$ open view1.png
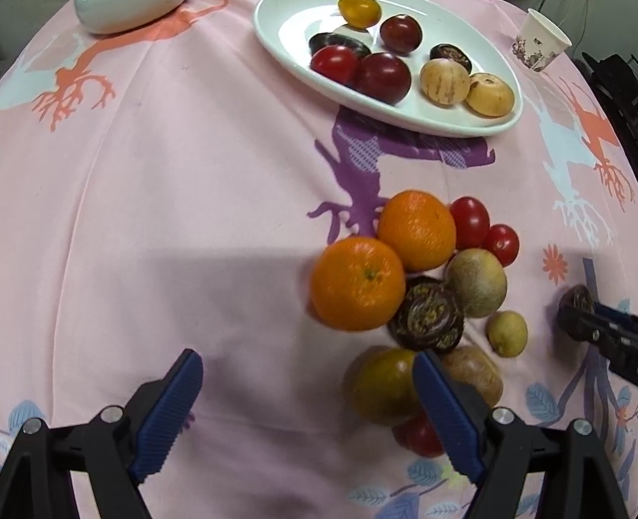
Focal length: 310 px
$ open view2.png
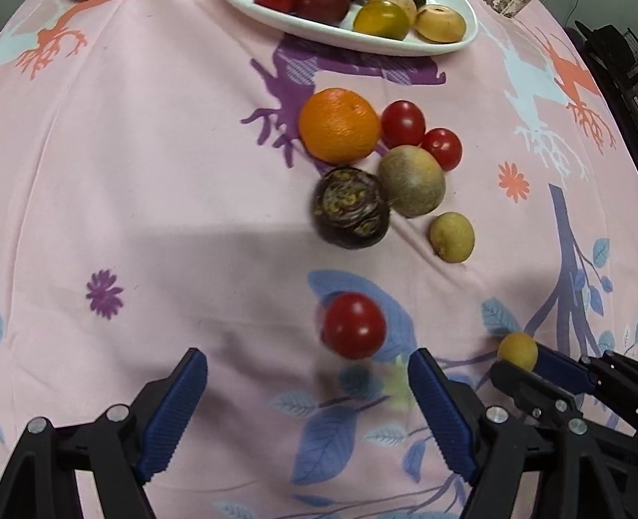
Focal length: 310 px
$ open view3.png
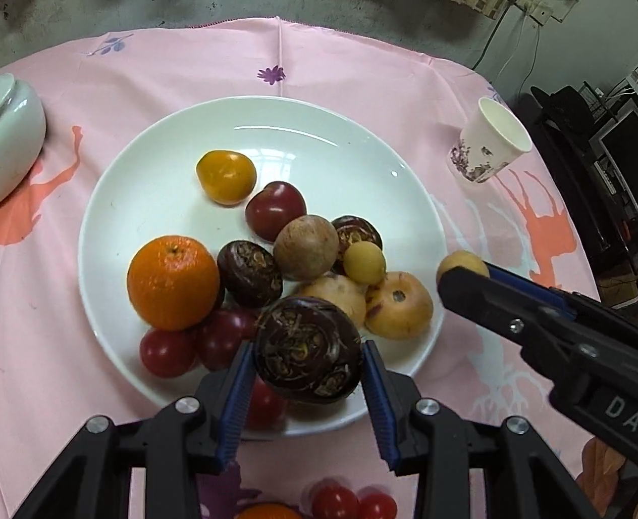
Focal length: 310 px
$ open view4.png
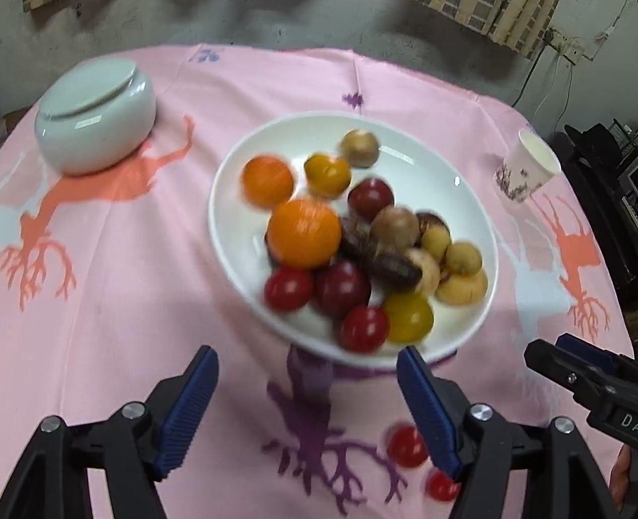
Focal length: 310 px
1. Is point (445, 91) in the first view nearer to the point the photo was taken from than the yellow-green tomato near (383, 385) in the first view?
no
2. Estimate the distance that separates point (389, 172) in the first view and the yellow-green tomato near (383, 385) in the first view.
132 millimeters
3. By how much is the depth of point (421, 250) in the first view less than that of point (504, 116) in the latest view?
319 millimeters
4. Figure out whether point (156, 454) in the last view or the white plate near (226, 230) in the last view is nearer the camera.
point (156, 454) in the last view
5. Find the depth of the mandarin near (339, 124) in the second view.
148 millimeters
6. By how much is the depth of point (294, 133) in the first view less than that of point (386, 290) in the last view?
28 millimeters
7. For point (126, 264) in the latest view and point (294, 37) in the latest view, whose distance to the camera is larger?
point (294, 37) in the latest view
